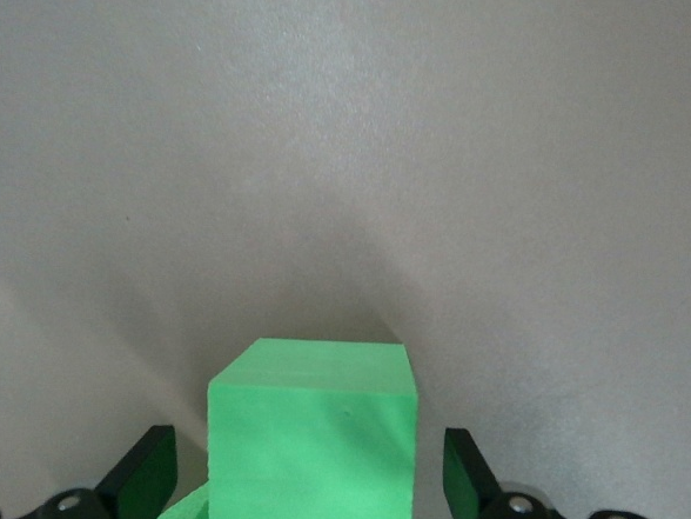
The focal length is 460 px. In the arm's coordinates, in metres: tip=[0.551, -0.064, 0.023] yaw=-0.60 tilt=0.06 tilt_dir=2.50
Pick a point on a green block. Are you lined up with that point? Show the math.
Green block: at (312, 451)
Spot straight below the gripper: (310, 457)
Gap right in the picture ≈ 0.005 m
Gap up in the picture ≈ 0.018 m
Picture right, in the arm's axes = (cos(yaw), sin(yaw)) = (cos(-0.60), sin(-0.60)) = (0.825, -0.565)
Picture up, in the arm's axes = (-sin(yaw), cos(yaw)) = (0.565, 0.825)
Move = gap right × picture right + gap up × picture up = 0.005 × (0.825, -0.565) + 0.018 × (0.565, 0.825) = (0.014, 0.012) m
Target = tip + move = (0.551, -0.064) + (0.014, 0.012) = (0.565, -0.052) m
Length of the move = √(0.014² + 0.012²) = 0.018 m
Lined up (within 0.02 m)? 0.018 < 0.02, so yes
